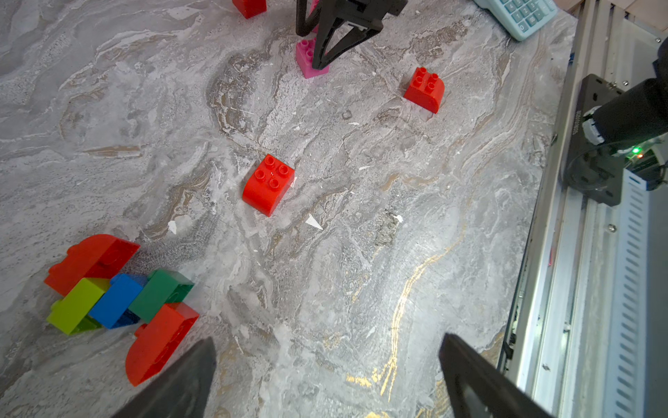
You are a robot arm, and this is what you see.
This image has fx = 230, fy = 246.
Report the depth value at point <465, 272>. [mm] Just the number.
Answer:
246
Say whether point <328, 236> is located less than 100 millimeters from the camera that shot this. (yes/no)
Answer:
no
Give the depth of point <572, 87> relative to the camera. [mm] Just the number.
Answer:
347
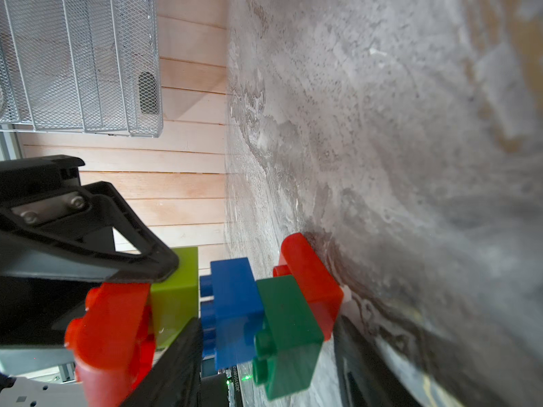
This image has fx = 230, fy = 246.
Report the depth value at point <289, 127>. [mm] Just the number.
Answer:
156
Say whether point <281, 139> is located less than 400 millimeters from the camera that shot this. (yes/no)
Answer:
yes
Give the depth of point <415, 292> relative to the camera. [mm] Just the number.
Answer:
68
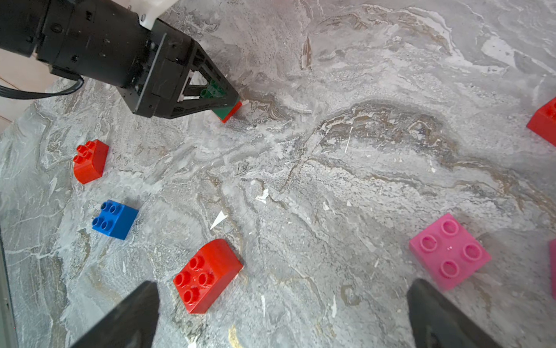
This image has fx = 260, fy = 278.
Report the depth value at point <132, 12>. [mm] Just the number.
Answer:
187
Say whether point <366, 29> is located less than 500 millimeters from the camera that shot this. (yes/no)
Answer:
yes
Give the depth of point <254, 258> relative to the camera. [mm] Just the number.
Answer:
236
